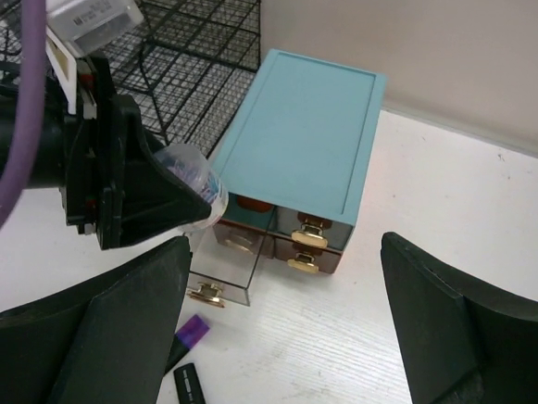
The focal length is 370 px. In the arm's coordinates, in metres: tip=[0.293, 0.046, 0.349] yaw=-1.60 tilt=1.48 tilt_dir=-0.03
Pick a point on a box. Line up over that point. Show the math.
Box: at (309, 132)
Going straight down, the gripper lands at: (274, 375)
Error right in the image ~ 0.030 m
Error up in the image ~ 0.230 m
Image right, in the arm's axes = (cos(yaw), sin(yaw)) = (cos(-1.60), sin(-1.60)) = (-0.029, -1.000)
Image up, in the arm's axes = (-sin(yaw), cos(yaw)) = (1.000, -0.029)
Move = error right * image right + error up * image up = 0.030 * (-0.029, -1.000) + 0.230 * (1.000, -0.029) = (0.229, -0.037) m
Goal = tip + move = (0.293, 0.046) + (0.229, -0.037) = (0.522, 0.009) m
Length of the move = sqrt(0.229**2 + (-0.037)**2) = 0.232 m
Lined up before the move (within 0.02 m)? 0.232 >= 0.02, so no
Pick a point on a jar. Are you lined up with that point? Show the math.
Jar: at (196, 181)
Going straight down, the gripper lands at: (274, 375)
Error right in the image ~ -0.068 m
Error up in the image ~ 0.105 m
Image right, in the arm's axes = (cos(yaw), sin(yaw)) = (cos(-1.60), sin(-1.60)) = (-0.029, -1.000)
Image up, in the arm's axes = (-sin(yaw), cos(yaw)) = (1.000, -0.029)
Move = error right * image right + error up * image up = -0.068 * (-0.029, -1.000) + 0.105 * (1.000, -0.029) = (0.107, 0.065) m
Goal = tip + move = (0.293, 0.046) + (0.107, 0.065) = (0.400, 0.111) m
Length of the move = sqrt(0.107**2 + 0.065**2) = 0.125 m
Lined up (within 0.02 m)? 0.125 >= 0.02, so no
